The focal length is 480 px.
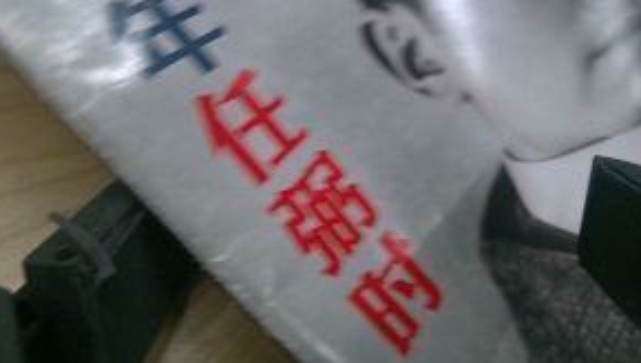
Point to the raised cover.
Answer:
[308,142]

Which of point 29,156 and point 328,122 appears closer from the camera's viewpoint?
point 328,122

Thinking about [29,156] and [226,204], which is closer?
[226,204]

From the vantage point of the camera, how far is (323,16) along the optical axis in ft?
0.277

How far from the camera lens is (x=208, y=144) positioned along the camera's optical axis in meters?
0.069

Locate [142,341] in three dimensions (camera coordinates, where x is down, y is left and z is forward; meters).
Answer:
(0.025, 0.027, 0.076)

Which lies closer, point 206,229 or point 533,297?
point 206,229

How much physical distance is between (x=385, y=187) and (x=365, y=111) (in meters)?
0.014

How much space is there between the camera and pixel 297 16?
0.082 metres

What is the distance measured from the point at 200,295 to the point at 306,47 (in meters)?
0.056

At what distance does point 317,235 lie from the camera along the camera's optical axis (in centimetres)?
7.3

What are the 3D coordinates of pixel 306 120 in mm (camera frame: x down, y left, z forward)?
(-10, 2, 78)

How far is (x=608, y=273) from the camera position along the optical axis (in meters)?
0.078

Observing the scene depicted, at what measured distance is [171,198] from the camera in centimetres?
6.6

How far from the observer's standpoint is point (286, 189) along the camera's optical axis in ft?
0.239

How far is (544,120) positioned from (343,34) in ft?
0.162

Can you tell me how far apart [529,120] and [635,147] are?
2.9 centimetres

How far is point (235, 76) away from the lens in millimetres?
74
